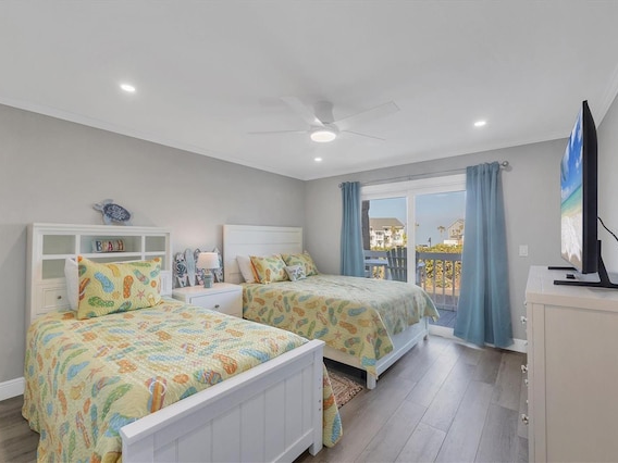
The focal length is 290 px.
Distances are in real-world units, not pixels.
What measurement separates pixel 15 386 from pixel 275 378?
2443mm

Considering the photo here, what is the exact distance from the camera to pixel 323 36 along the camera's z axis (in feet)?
5.30

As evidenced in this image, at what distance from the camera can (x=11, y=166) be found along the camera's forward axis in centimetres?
230

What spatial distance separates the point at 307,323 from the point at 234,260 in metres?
1.55

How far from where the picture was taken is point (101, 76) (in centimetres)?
198

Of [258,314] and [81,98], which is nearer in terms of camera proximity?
[81,98]

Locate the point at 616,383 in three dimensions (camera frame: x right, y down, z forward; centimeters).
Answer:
(110, 54, 107)

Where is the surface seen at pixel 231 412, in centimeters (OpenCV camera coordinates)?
(-36, 83, 131)

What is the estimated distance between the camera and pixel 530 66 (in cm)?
193

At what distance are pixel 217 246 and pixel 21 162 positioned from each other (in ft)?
6.85

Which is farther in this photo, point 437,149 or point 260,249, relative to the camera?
point 260,249

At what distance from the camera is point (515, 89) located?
2.23 m

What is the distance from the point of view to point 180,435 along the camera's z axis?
111 cm

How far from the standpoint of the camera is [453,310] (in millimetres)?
4298

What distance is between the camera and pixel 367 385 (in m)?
2.58

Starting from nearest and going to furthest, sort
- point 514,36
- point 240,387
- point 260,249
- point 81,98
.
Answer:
point 240,387 → point 514,36 → point 81,98 → point 260,249

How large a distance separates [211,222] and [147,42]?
2404 millimetres

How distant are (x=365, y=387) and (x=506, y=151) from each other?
122 inches

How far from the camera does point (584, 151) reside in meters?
1.24

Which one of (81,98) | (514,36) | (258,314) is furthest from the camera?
(258,314)

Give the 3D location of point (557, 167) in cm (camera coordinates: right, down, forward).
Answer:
(267, -69, 319)

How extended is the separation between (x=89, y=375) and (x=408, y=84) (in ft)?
8.46

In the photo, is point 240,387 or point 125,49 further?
point 125,49
